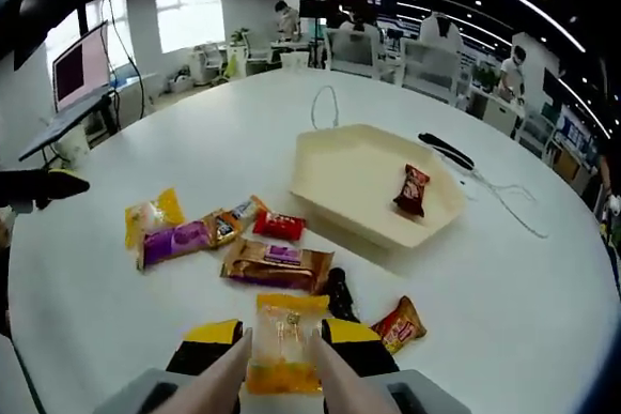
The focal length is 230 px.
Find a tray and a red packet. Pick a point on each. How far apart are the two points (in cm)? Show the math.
Tray: pixel (348, 169), depth ≈ 26.6 cm
Red packet: pixel (277, 226), depth ≈ 19.7 cm
Gap in the image plane ≈ 10.9 cm
Depth gap = 26.6 − 19.7 = 6.9 cm
Straight-line distance = √(gap in the image plane² + depth gap²) = √(10.9² + 6.9²) = 12.9 cm
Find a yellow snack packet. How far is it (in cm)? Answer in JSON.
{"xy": [280, 367], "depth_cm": 11.7}
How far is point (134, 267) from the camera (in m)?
0.180
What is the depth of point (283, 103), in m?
0.465
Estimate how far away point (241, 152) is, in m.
0.311
